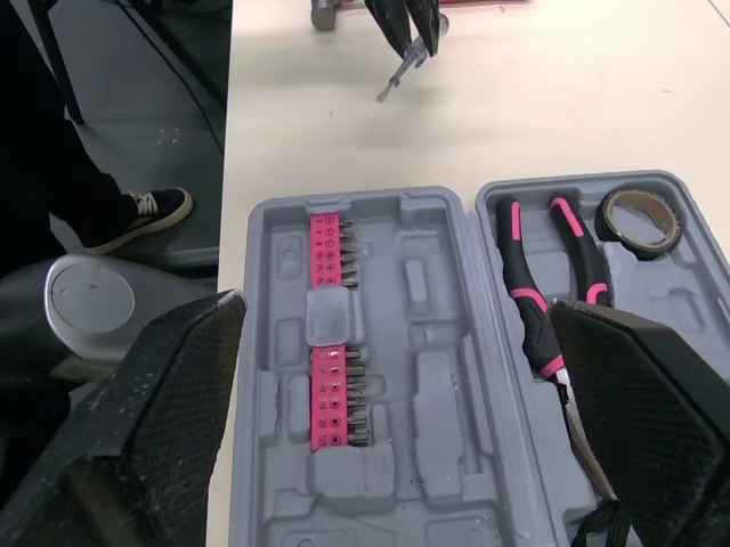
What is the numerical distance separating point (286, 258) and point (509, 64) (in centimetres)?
22.2

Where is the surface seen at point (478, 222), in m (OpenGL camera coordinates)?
(0.064, 0.030, -0.245)

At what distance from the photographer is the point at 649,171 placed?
0.248 m

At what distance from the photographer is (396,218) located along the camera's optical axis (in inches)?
10.07

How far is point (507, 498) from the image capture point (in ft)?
0.590

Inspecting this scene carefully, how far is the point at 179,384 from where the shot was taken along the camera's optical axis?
0.066 m

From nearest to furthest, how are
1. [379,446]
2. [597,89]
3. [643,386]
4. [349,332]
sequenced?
[643,386] → [379,446] → [349,332] → [597,89]

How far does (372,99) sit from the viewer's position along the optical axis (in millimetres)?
313

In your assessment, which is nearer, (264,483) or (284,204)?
(264,483)

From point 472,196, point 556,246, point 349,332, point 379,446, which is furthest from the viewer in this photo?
point 472,196

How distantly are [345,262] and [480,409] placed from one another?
102 millimetres

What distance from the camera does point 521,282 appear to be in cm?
22.4

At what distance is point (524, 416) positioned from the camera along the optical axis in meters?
0.196

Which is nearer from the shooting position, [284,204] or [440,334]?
[440,334]

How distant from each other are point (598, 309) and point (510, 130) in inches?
9.36

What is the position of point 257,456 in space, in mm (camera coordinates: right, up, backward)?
(-46, -79, -197)

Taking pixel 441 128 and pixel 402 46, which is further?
pixel 441 128

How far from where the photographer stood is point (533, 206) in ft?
0.833

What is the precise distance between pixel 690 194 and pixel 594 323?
0.714ft

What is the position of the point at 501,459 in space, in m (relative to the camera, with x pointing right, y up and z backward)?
(0.058, -0.077, -0.186)

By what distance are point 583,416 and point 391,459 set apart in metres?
0.117

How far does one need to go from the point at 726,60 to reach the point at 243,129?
354 mm

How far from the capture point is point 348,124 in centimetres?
30.4
